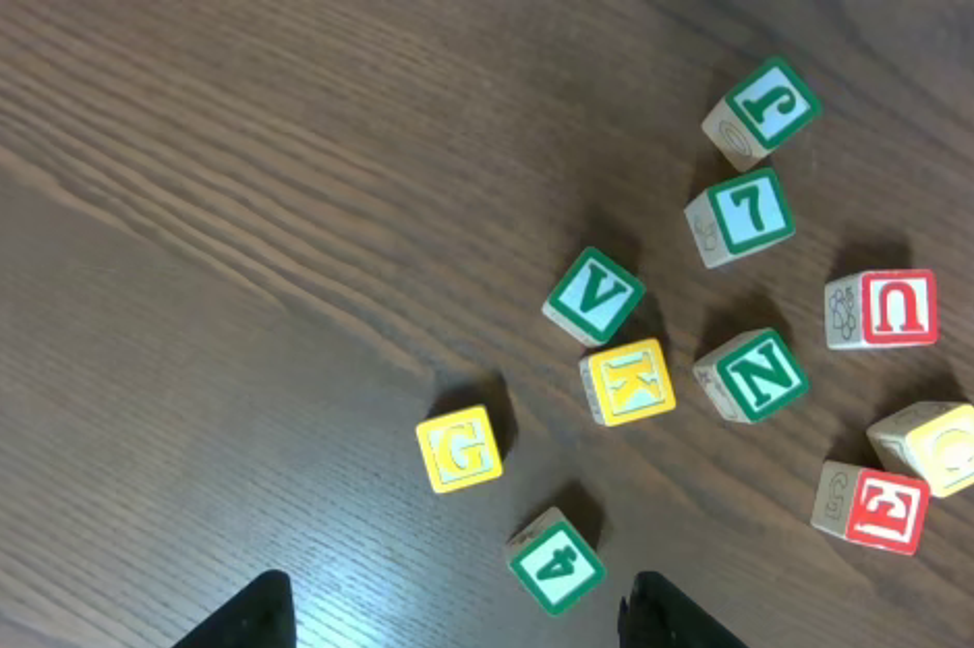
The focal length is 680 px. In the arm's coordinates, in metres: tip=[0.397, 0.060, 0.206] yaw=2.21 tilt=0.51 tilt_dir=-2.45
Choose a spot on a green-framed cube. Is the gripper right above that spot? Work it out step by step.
Green-framed cube: at (597, 292)
Spot straight below the gripper: (460, 477)
Error right in the picture ≈ 0.055 m
Error up in the picture ≈ 0.076 m
Picture right, in the arm's axes = (cos(yaw), sin(yaw)) = (cos(2.21), sin(2.21)) = (-0.597, 0.803)
Picture up, in the arm's axes = (-sin(yaw), cos(yaw)) = (-0.803, -0.597)
Move = error right · picture right + error up · picture up = 0.055 · (-0.597, 0.803) + 0.076 · (-0.803, -0.597) = (-0.094, -0.001) m
Target = tip + move = (0.397, 0.060) + (-0.094, -0.001) = (0.303, 0.059) m
Distance to move = √((-0.094)² + (-0.001)²) = 0.094 m
Lined up (within 0.02 m)? 0.094 ≥ 0.02, so no
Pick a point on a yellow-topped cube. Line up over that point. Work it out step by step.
Yellow-topped cube: at (459, 446)
Spot straight below the gripper: (460, 477)
Error right in the picture ≈ 0.000 m
Error up in the picture ≈ 0.013 m
Picture right, in the arm's axes = (cos(yaw), sin(yaw)) = (cos(2.21), sin(2.21)) = (-0.597, 0.803)
Picture up, in the arm's axes = (-sin(yaw), cos(yaw)) = (-0.803, -0.597)
Move = error right · picture right + error up · picture up = 0.000 · (-0.597, 0.803) + 0.013 · (-0.803, -0.597) = (-0.010, -0.008) m
Target = tip + move = (0.397, 0.060) + (-0.010, -0.008) = (0.387, 0.052) m
Distance to move = √((-0.010)² + (-0.008)²) = 0.013 m
Lined up already (within 0.02 m)? 0.013 < 0.02, so yes
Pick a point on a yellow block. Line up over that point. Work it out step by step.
Yellow block: at (952, 446)
Spot straight below the gripper: (460, 477)
Error right in the picture ≈ 0.197 m
Error up in the picture ≈ 0.015 m
Picture right, in the arm's axes = (cos(yaw), sin(yaw)) = (cos(2.21), sin(2.21)) = (-0.597, 0.803)
Picture up, in the arm's axes = (-sin(yaw), cos(yaw)) = (-0.803, -0.597)
Move = error right · picture right + error up · picture up = 0.197 · (-0.597, 0.803) + 0.015 · (-0.803, -0.597) = (-0.130, 0.149) m
Target = tip + move = (0.397, 0.060) + (-0.130, 0.149) = (0.267, 0.209) m
Distance to move = √((-0.130)² + 0.149²) = 0.198 m
Lined up already (within 0.02 m)? 0.198 ≥ 0.02, so no
